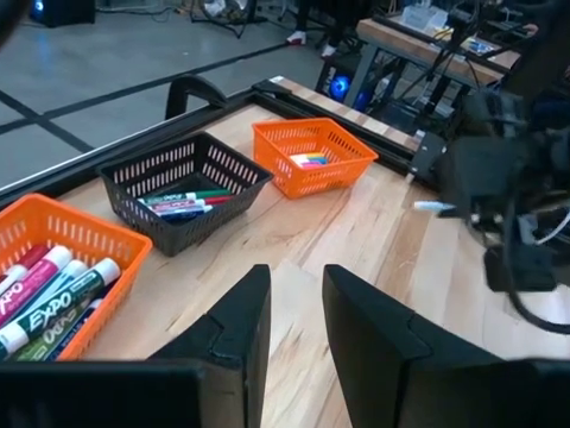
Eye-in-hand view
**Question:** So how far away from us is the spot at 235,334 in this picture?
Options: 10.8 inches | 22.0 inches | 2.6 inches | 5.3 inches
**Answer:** 2.6 inches

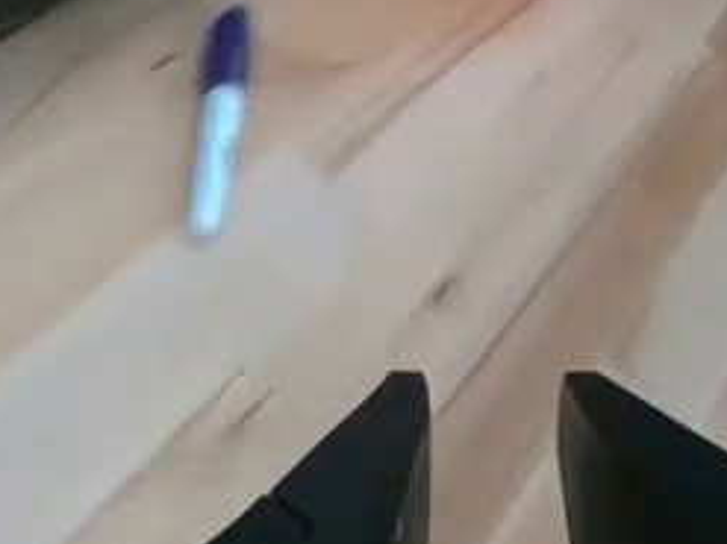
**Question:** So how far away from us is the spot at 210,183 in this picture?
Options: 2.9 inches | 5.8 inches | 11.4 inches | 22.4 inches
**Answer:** 11.4 inches

